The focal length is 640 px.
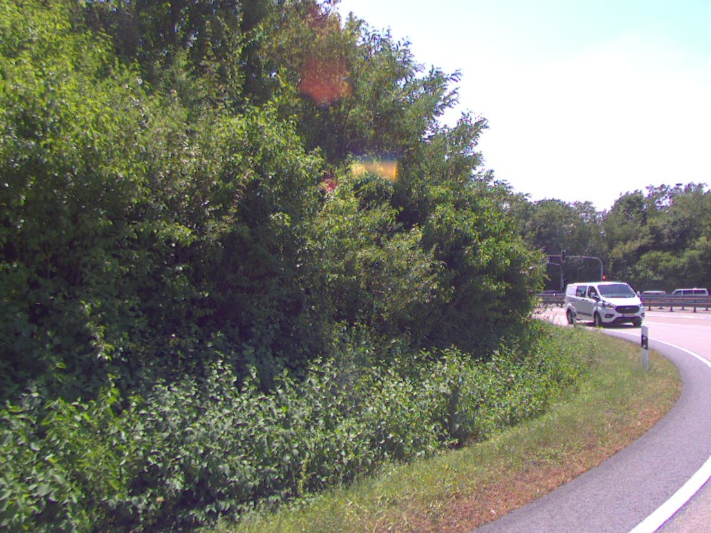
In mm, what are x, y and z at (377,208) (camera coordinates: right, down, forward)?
(385, -978, 11409)

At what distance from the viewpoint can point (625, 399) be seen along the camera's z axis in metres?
9.84

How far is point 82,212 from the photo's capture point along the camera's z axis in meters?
6.26

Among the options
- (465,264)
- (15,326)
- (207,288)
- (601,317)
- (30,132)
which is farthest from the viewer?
(601,317)

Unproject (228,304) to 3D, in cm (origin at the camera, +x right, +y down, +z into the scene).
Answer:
(-157, 45, 778)

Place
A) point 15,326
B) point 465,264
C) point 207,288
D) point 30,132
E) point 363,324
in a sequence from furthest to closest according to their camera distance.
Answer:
1. point 465,264
2. point 363,324
3. point 207,288
4. point 15,326
5. point 30,132

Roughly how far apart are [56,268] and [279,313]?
9.98ft

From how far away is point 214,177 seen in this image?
778 centimetres

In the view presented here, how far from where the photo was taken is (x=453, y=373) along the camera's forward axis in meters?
8.15

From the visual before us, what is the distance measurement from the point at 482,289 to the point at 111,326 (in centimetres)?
793

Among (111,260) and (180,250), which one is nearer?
(111,260)

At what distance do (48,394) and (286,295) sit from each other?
3.96 meters

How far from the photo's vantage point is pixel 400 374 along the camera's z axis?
796 cm

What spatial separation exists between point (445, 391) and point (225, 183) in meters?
3.69

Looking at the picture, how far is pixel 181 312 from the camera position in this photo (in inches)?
302

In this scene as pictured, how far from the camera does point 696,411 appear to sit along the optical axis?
29.0ft

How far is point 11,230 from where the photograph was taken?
19.9ft

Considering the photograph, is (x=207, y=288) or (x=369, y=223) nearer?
(x=207, y=288)

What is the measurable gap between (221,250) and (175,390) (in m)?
2.36

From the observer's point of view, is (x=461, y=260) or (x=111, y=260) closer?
(x=111, y=260)

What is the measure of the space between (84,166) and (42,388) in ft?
7.87

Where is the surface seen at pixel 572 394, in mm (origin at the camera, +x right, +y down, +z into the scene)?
(3784, 2160, 11242)

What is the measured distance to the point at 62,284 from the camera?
7.29 m
